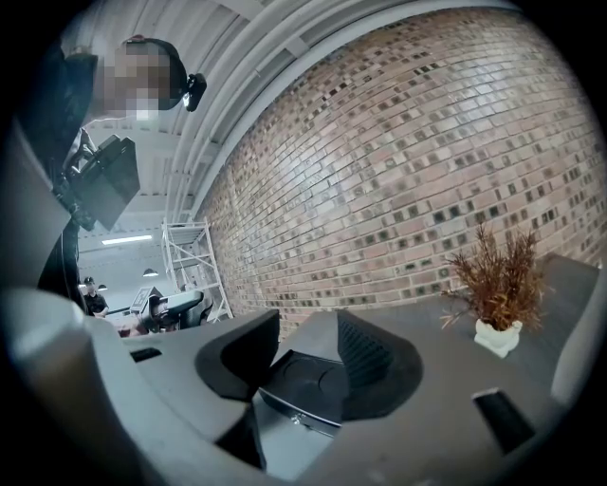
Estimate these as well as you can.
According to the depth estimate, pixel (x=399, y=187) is 54.6 centimetres from the camera.
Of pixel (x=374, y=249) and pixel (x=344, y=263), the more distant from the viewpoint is pixel (x=344, y=263).
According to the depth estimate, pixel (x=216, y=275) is 180.6 centimetres from the camera.
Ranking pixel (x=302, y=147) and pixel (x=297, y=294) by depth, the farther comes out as pixel (x=297, y=294).
